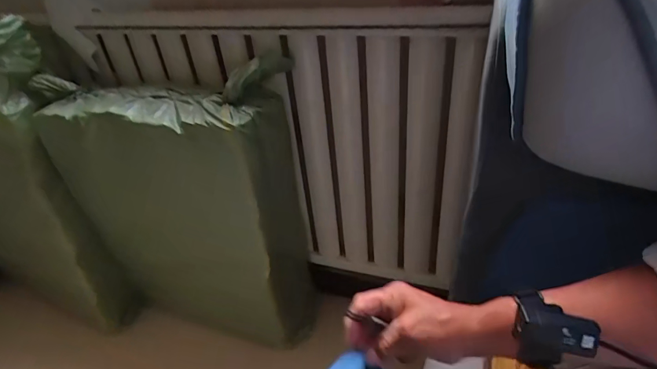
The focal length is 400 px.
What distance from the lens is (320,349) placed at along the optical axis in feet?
3.634

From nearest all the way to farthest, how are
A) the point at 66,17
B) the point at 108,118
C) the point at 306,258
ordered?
the point at 108,118 < the point at 66,17 < the point at 306,258

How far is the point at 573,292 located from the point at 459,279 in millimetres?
188

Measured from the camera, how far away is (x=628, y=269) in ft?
1.316

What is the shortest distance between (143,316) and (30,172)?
503 millimetres

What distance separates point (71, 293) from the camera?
1126 mm

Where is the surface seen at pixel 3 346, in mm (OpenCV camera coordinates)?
(-890, 443, 1123)

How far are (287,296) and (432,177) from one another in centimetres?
50.1

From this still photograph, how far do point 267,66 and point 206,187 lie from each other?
285 mm

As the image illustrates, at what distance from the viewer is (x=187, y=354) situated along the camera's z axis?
3.721ft

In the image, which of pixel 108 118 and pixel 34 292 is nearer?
pixel 108 118

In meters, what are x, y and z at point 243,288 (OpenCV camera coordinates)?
(-0.219, 0.271, 1.054)

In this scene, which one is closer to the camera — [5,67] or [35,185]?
[5,67]

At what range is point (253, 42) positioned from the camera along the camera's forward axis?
0.783 meters

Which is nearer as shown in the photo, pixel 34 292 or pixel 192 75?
pixel 192 75

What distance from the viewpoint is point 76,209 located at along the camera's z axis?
990mm

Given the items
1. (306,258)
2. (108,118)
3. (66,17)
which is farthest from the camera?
(306,258)

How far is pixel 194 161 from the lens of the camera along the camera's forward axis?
2.652ft

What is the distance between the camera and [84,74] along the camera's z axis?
3.163 feet

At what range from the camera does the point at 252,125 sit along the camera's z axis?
716 millimetres

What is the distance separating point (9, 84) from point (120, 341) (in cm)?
72.3

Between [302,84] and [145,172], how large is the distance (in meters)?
0.389

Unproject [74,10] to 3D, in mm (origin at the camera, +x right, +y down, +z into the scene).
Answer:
(-536, -367, 858)
